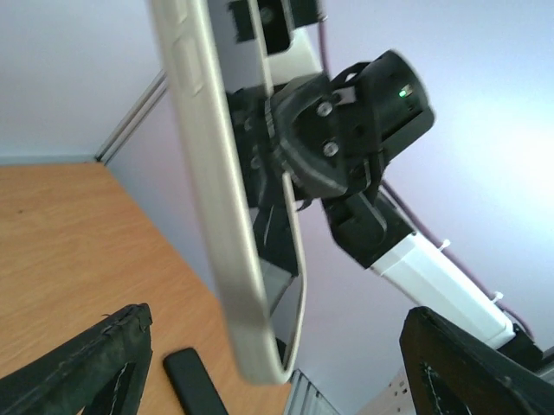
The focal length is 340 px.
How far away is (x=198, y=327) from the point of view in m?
0.683

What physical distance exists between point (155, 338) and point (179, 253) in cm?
24.9

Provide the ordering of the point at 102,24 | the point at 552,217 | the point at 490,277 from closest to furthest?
the point at 102,24 → the point at 552,217 → the point at 490,277

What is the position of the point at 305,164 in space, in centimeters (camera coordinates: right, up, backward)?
(1.3, 1.8, -14.8)

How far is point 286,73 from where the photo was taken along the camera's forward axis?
0.684ft

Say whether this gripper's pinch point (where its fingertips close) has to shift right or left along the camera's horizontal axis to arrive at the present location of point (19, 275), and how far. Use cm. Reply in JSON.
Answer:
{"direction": "left", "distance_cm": 37.1}

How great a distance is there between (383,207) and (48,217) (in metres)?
0.582

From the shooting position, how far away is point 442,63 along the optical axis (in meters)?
0.651

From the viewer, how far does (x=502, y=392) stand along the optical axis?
0.059 meters

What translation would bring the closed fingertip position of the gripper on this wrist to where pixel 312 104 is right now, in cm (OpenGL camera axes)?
(1.9, 8.5, -7.7)

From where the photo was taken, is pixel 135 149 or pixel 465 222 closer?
pixel 465 222

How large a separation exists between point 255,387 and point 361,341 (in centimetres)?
26.6

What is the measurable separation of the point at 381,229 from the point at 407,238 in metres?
0.038

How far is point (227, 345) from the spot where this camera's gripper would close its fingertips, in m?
0.673

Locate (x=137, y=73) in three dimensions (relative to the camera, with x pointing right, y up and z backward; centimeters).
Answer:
(-29.1, 28.0, -71.5)

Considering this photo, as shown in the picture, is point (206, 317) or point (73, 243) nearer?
point (73, 243)

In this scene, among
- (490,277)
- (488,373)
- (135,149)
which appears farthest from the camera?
(135,149)

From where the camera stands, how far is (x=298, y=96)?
5.96 inches

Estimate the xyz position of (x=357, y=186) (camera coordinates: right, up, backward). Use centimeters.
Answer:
(4.8, 1.1, -19.3)

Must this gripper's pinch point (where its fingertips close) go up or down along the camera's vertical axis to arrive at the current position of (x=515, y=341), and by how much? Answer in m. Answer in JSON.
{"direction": "down", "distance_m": 0.104}

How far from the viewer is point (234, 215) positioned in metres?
0.084

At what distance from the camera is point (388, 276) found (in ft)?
1.024

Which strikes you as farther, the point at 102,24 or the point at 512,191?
the point at 512,191

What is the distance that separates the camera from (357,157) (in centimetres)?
19.3

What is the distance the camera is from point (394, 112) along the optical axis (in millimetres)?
256

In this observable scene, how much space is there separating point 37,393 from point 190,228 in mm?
789

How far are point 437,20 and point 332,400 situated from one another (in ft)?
2.863
